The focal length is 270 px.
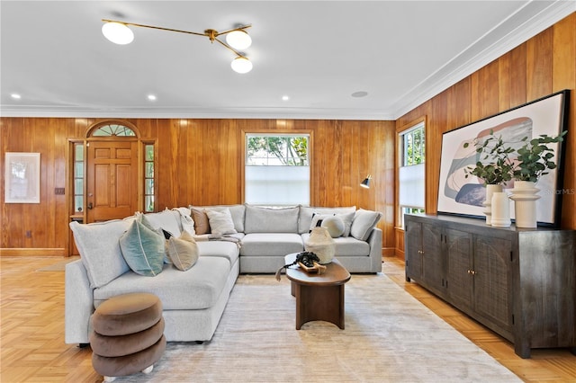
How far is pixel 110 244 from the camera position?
2.10m

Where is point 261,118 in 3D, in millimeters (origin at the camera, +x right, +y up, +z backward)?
(-489, 1350, -4941)

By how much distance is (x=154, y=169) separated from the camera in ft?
16.1

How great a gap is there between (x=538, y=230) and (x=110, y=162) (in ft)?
19.3

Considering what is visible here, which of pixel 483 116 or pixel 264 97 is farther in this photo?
pixel 264 97

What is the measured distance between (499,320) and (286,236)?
2.60 metres

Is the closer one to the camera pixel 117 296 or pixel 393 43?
pixel 117 296

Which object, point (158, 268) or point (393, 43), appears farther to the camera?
point (393, 43)

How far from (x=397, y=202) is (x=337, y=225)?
1.61 m

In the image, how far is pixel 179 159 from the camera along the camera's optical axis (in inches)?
193

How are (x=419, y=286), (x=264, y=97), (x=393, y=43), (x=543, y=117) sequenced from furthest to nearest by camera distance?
(x=264, y=97)
(x=419, y=286)
(x=393, y=43)
(x=543, y=117)

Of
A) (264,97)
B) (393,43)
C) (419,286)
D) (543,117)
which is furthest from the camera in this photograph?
(264,97)

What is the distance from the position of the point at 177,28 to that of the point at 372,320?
318 cm

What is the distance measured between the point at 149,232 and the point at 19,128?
4805 millimetres

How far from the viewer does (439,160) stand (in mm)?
3633

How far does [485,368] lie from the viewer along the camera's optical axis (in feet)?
5.81

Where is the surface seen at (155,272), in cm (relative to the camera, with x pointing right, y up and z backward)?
(-106, -65, -215)

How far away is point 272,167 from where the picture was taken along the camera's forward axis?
16.4 ft

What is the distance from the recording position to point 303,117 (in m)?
4.93

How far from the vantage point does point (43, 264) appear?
14.2 ft

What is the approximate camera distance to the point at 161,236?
2352 millimetres

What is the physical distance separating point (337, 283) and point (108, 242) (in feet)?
5.93

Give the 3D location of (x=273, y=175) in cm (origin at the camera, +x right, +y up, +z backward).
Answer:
(-28, 29, -499)
